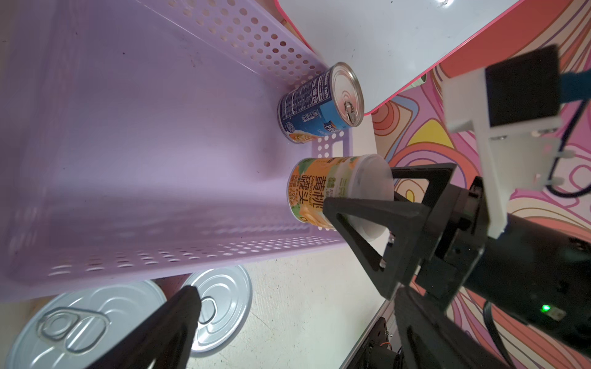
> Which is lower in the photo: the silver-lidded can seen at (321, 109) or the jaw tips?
the jaw tips
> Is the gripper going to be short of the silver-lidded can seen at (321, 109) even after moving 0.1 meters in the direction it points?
yes
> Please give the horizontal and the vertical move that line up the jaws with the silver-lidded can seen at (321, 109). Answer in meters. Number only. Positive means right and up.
[0.035, 0.042]
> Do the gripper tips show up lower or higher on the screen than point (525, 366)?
higher
